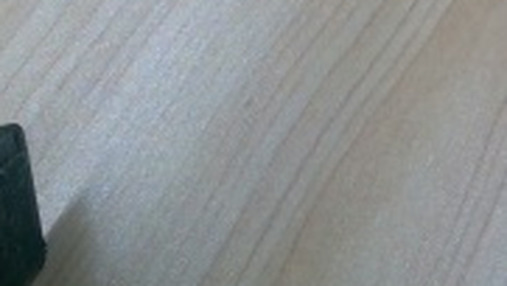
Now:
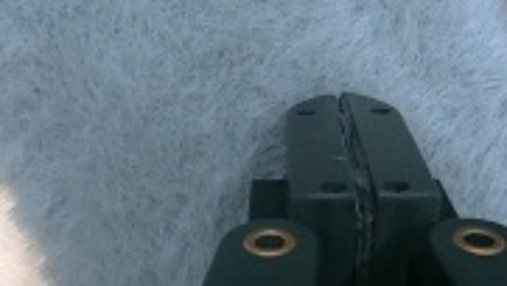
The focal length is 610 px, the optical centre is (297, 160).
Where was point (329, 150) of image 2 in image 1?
moved
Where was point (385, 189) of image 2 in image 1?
moved
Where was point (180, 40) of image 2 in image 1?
out of view
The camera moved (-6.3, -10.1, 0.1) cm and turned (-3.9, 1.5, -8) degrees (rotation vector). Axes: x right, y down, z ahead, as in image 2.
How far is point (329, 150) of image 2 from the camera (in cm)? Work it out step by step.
In image 1: it moved, so can't triangulate
Depth by eye ≈ 9.4 cm
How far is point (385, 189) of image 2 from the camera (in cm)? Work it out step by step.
In image 1: it moved, so can't triangulate
Depth by eye ≈ 8.6 cm
